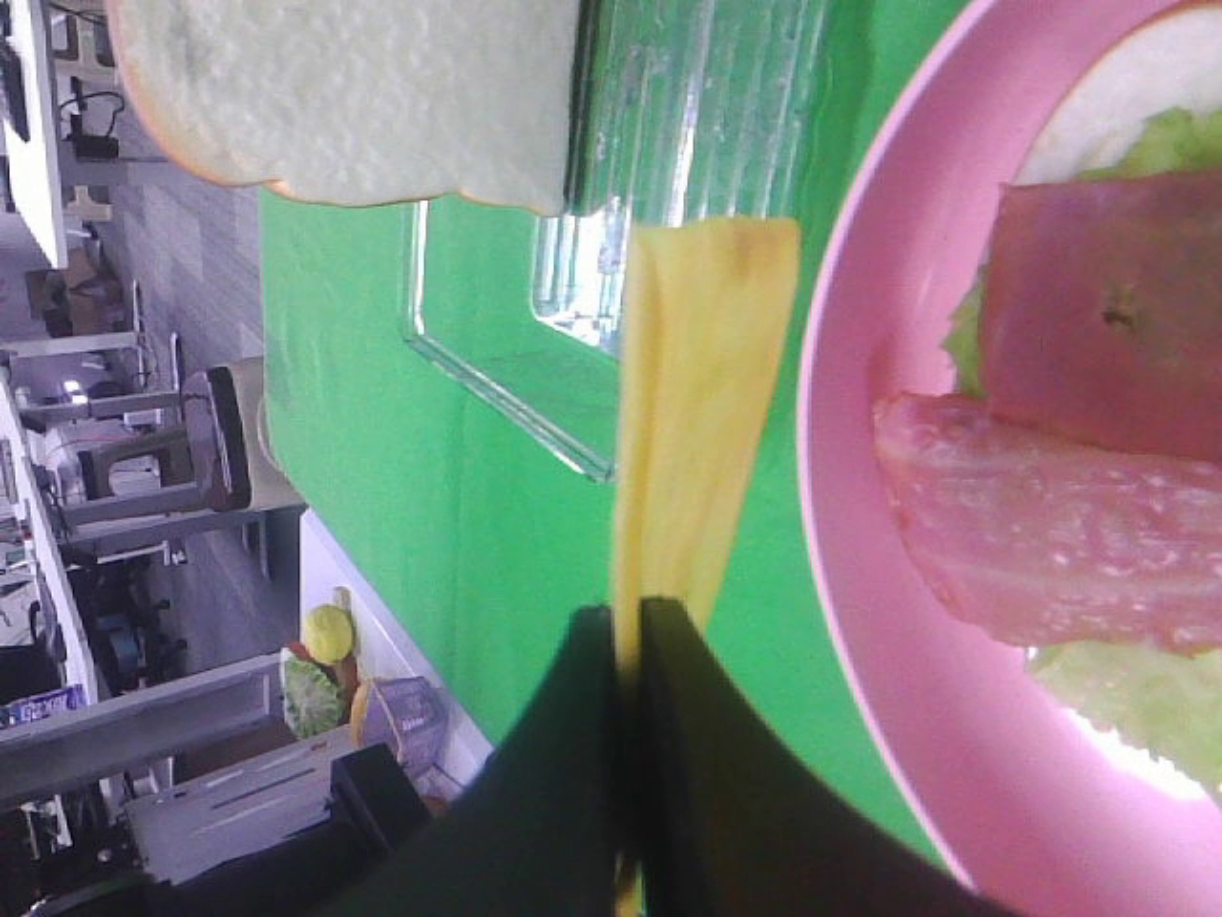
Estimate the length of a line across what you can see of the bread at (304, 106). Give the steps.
Physical size ≈ 12.3 cm
Edges: (134, 106), (568, 106)
Size in pixels = 568 - 134 = 434 px
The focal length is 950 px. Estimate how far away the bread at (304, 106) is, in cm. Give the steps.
Distance from the camera = focal length * physical size / size in pixels = 950 * 12.3 / 434 = 26.9 cm
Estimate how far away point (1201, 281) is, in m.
0.137
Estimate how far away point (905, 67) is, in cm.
21.1
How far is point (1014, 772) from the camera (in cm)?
20.0
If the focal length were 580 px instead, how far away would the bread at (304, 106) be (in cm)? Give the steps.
Distance from the camera = focal length * physical size / size in pixels = 580 * 12.3 / 434 = 16.4 cm
